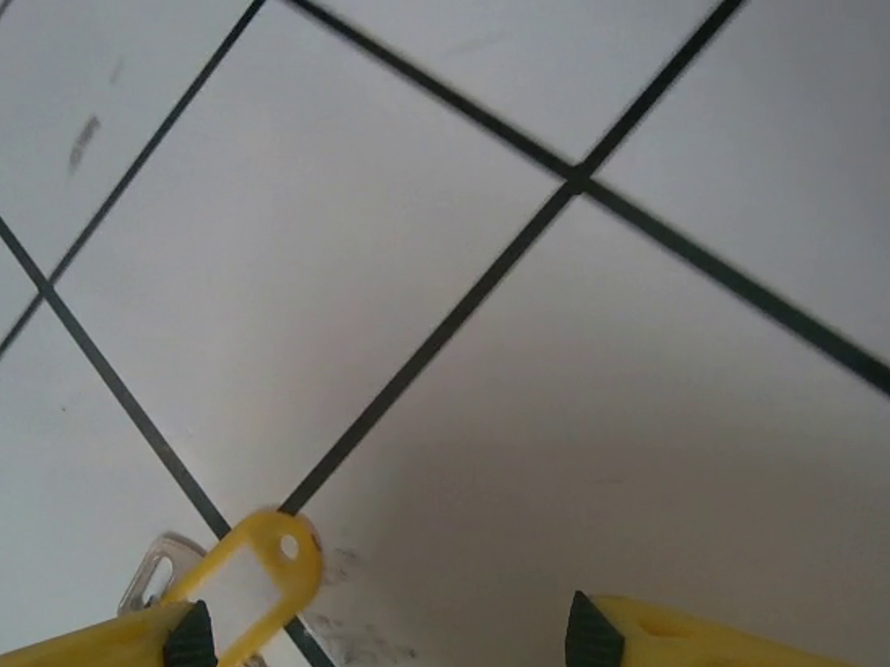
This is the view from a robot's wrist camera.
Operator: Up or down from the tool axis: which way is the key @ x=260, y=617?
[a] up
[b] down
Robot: [b]
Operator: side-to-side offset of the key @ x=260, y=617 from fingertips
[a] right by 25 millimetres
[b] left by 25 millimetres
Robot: [b]
